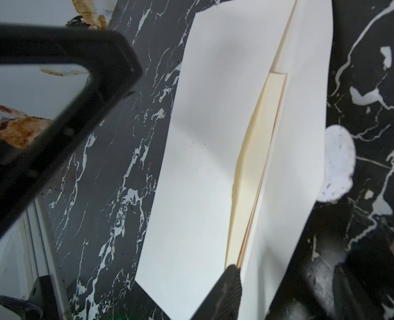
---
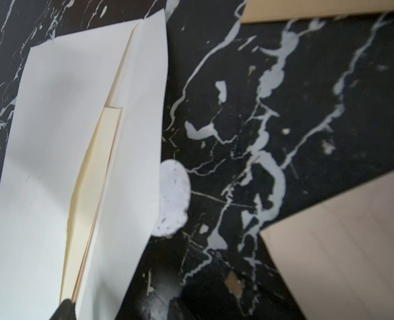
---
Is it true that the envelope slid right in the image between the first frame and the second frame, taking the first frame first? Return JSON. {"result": "no"}
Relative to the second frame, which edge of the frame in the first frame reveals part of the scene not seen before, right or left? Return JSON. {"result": "left"}
